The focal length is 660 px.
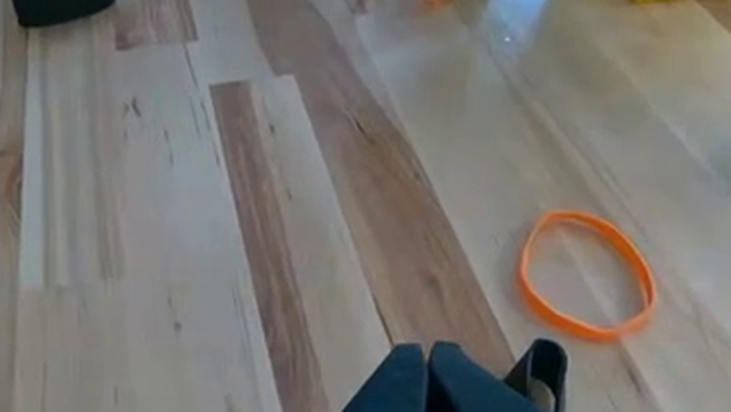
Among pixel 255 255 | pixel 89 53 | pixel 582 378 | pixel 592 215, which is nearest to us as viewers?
pixel 582 378

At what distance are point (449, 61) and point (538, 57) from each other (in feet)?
0.17

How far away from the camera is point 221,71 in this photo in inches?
13.74

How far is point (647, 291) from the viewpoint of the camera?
0.26 meters

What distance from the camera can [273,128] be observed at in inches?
12.61

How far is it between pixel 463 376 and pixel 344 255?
183 mm

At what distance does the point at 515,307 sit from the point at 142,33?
0.827ft

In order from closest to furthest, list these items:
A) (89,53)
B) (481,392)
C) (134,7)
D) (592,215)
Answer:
(481,392), (592,215), (89,53), (134,7)

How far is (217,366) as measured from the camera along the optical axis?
9.11 inches

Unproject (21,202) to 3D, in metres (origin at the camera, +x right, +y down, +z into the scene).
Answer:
(-0.146, -0.001, 0.279)

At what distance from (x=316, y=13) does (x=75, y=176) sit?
17.2 centimetres

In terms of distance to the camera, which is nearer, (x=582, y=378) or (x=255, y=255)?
(x=582, y=378)

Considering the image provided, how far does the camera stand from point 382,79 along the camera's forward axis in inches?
13.83

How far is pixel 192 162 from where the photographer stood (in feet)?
0.99

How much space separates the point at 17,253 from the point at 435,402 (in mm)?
232

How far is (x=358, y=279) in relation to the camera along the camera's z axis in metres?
0.26

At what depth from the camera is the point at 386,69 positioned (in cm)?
35.7

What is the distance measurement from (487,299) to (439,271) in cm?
2.3

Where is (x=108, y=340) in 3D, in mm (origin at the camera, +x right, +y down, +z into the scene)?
(-94, 49, 236)

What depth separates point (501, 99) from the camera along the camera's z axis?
0.34m

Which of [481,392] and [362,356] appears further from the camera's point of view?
[362,356]

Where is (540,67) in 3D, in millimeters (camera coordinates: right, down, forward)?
(96, -75, 366)

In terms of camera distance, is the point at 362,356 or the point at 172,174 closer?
the point at 362,356
